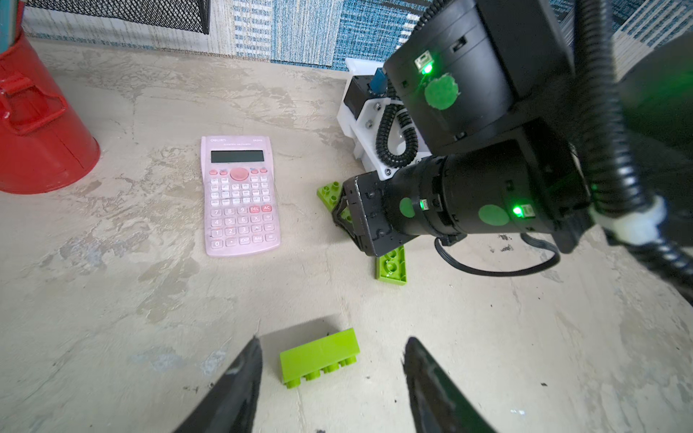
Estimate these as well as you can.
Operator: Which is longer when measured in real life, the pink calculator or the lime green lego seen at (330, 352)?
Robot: the pink calculator
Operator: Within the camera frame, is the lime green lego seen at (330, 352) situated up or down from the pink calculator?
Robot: down
